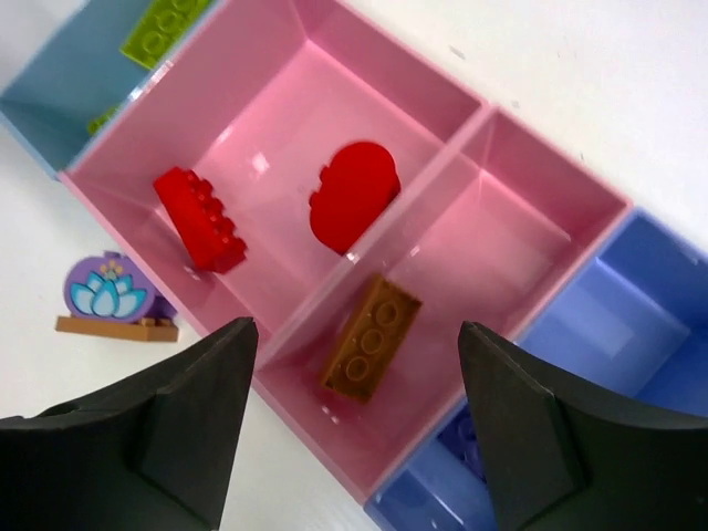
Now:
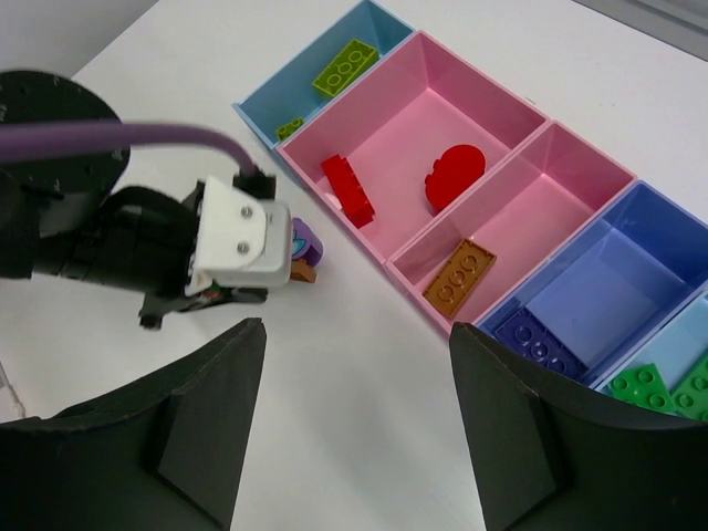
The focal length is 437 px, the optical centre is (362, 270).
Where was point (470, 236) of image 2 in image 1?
[388, 273]
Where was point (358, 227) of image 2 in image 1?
[224, 272]
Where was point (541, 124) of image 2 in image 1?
[476, 110]
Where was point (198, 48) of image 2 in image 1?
out of view
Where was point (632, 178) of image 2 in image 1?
[624, 205]
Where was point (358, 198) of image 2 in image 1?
[215, 236]
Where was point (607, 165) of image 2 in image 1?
[584, 179]
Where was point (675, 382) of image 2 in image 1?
hidden
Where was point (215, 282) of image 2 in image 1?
out of view
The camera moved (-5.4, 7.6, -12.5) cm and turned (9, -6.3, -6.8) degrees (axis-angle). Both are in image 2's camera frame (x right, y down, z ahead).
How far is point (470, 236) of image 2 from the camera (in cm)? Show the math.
In image 1: (388, 273)
Lens distortion: small
Without the rotation = (388, 273) rotated by (-9, 6.3, 6.8) degrees = (433, 349)
Parallax in y = 349 - 236 = 113 px
Pixels from centre = 349 - 270 = 79 px
Depth = (focal length * move down - pixels from centre * move ahead) / parallax = (437 * 7.6 - 79 * (-12.5)) / 113 = (3321.2 - (-987.5)) / 113 = 4308.7 / 113 = 38.1 cm
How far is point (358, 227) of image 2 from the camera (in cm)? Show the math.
In image 1: (224, 272)
Lens distortion: small
Without the rotation = (224, 272) rotated by (-9, 6.3, 6.8) degrees = (271, 327)
Parallax in y = 327 - 227 = 100 px
Pixels from centre = 327 - 270 = 57 px
Depth = (focal length * move down - pixels from centre * move ahead) / parallax = (437 * 7.6 - 57 * (-12.5)) / 100 = (3321.2 - (-712.5)) / 100 = 4033.7 / 100 = 40.3 cm
